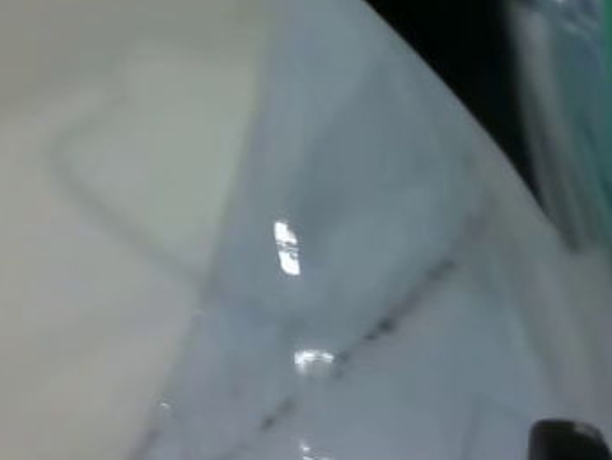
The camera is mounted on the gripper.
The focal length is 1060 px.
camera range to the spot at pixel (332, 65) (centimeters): 34.2
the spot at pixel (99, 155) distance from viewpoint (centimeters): 35.9
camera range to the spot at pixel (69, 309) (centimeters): 34.3
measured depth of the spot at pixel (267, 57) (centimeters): 35.3
